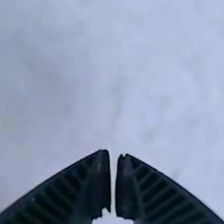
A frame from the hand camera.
From the camera's point of view, is point (165,210) more than 2.6in away? Reply YES or NO.
=> YES
What's the range from the camera to point (59,191)?
=> 4.4in
please estimate depth for point (25,49)
=> 7.4in
How far is point (192,159) from me, looking through this camera?
=> 7.2in
distance camera point (95,108)
=> 7.3in
What is the distance between point (192,159) and point (201,5), measured point to point?
=> 2.8in
i need the depth for point (83,67)
=> 7.3in
Let me know the depth of point (201,5).
=> 7.4in
